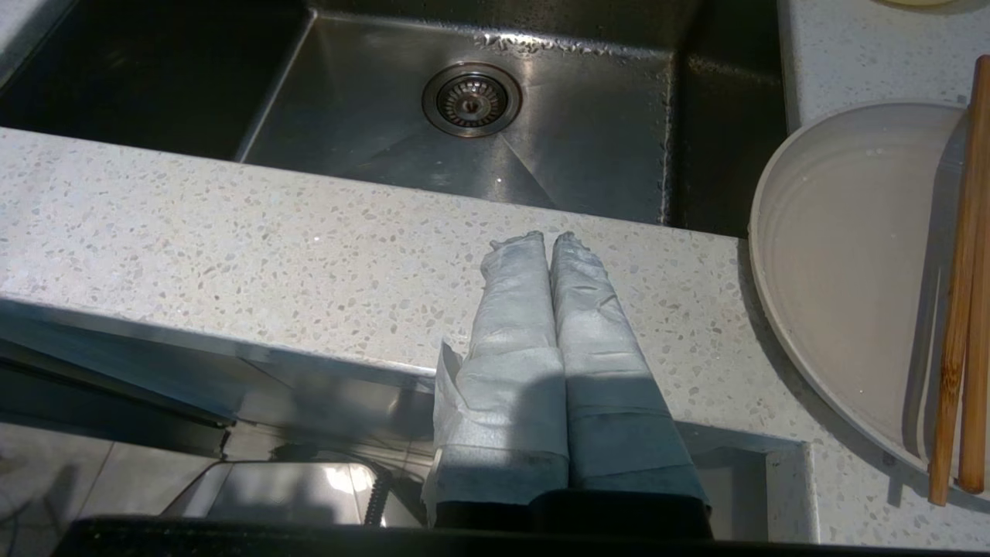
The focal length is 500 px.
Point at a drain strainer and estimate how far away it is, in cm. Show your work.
Location: (472, 97)
Endpoints: (422, 100), (520, 100)
Apparent size = 520 - 422 = 98 px
Real size ≈ 11.7 cm
Distance = focal length · real size / apparent size = 500 · 11.7 / 98 = 59.7 cm
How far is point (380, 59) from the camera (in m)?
0.631
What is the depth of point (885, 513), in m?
0.207
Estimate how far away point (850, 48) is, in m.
0.324
